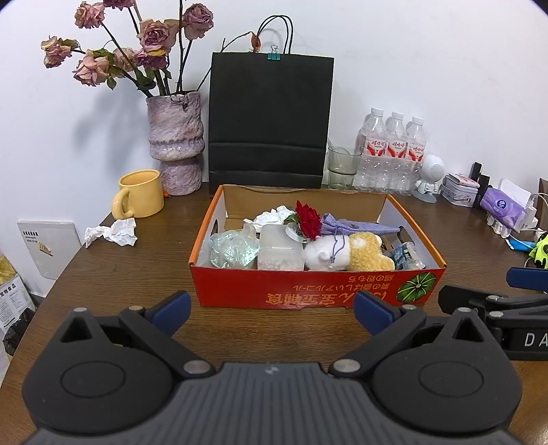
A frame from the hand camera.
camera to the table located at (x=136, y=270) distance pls The depth is 35.5 centimetres.
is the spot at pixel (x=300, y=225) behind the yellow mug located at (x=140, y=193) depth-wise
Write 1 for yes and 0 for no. 0
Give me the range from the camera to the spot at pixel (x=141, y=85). 41.0 centimetres.
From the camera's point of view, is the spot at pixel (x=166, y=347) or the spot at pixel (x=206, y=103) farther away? The spot at pixel (x=206, y=103) is more distant.
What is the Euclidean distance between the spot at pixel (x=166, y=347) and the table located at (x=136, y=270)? About 34.1 centimetres, straight-line.
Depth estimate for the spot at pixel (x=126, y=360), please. Estimated at 5.4 centimetres.
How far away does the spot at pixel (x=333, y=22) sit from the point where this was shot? 44.7 centimetres from the camera.
